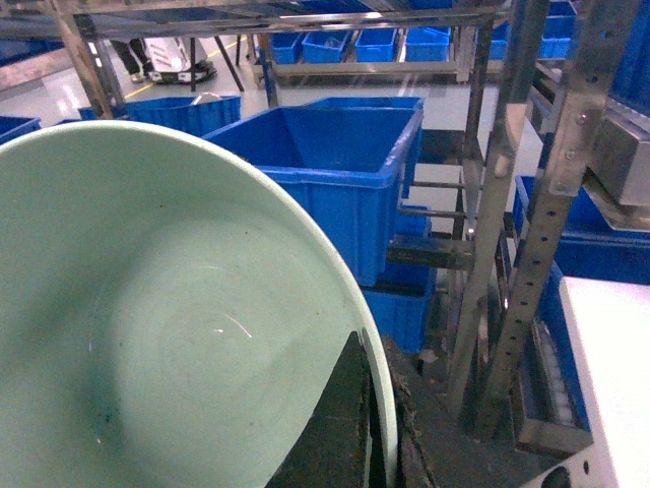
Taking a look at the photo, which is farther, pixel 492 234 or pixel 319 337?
pixel 492 234

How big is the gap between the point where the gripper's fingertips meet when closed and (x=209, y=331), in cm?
5.0

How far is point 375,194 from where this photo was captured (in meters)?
0.509

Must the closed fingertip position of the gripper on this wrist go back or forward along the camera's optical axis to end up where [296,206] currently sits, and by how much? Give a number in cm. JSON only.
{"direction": "back", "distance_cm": 2.6}

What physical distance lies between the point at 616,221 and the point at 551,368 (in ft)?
1.705

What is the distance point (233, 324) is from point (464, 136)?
4.106ft

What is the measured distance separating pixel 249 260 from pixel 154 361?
46 mm

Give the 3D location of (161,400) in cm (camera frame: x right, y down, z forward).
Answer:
(-5.2, 4.6, 12.4)

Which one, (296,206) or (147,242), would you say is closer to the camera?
(296,206)

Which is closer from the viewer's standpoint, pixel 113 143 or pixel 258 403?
pixel 113 143

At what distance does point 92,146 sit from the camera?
7.9 centimetres

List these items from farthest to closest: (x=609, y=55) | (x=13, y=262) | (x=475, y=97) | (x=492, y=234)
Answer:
(x=475, y=97)
(x=492, y=234)
(x=609, y=55)
(x=13, y=262)

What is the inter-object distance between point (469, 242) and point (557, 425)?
39.3 cm

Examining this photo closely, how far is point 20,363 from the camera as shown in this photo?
0.376 ft

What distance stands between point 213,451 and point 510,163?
57.3 cm

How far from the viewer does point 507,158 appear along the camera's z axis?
0.573 meters

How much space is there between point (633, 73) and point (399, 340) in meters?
0.714

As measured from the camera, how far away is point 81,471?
0.118 metres

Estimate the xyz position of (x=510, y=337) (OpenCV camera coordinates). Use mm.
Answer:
(362, 174, 822)

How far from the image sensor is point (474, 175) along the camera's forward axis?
1089mm

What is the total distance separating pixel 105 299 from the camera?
0.126 meters

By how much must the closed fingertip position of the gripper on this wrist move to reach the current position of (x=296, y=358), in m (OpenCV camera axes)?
(-0.019, 0.007, 0.011)

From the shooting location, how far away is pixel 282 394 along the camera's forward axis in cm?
11.4

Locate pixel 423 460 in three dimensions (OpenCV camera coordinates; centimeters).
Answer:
(1.4, 3.2, 6.2)

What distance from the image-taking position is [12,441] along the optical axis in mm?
112

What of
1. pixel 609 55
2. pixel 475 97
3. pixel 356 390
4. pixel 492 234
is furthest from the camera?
pixel 475 97

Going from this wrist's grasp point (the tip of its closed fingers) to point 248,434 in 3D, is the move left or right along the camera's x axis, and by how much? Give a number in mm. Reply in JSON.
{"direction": "left", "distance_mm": 33}
